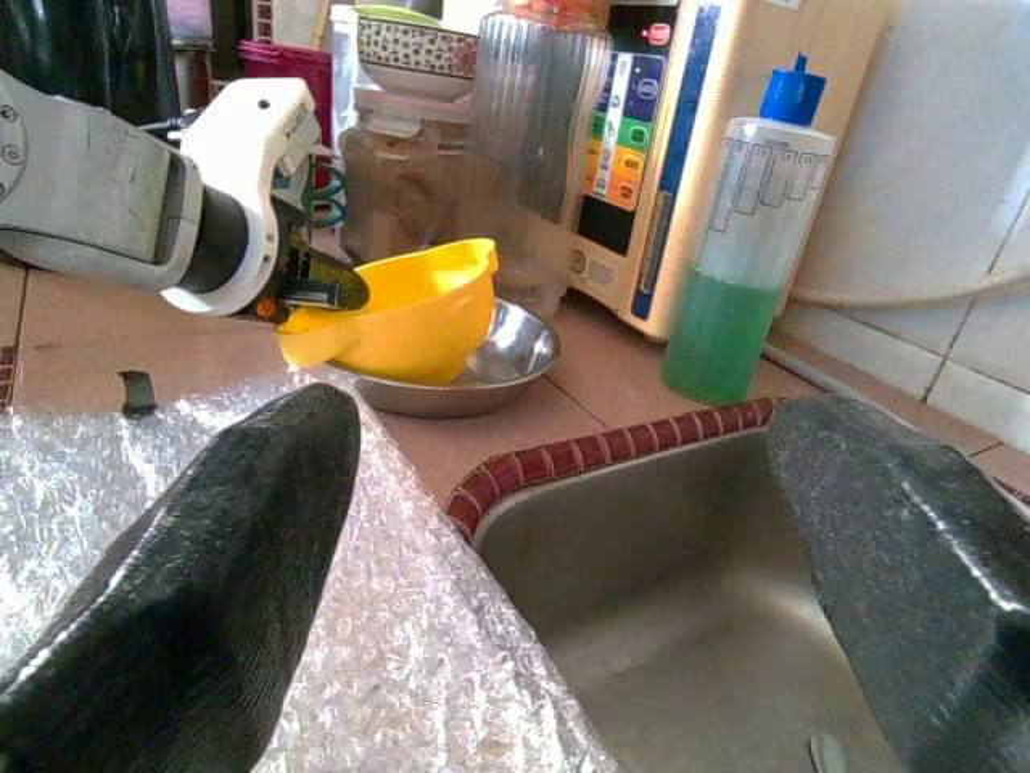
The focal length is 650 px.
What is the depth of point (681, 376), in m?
0.425
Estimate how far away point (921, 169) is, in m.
0.463
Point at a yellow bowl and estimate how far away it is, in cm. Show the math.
Location: (424, 321)
Opposite edges: (284, 354), (495, 301)
Size in pixels = √((495 - 284)² + (354 - 301)²) = 218 px
Physical size ≈ 11.5 cm
Distance = focal length × physical size / size in pixels = 650 × 11.5 / 218 = 34.3 cm
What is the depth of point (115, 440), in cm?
28.1
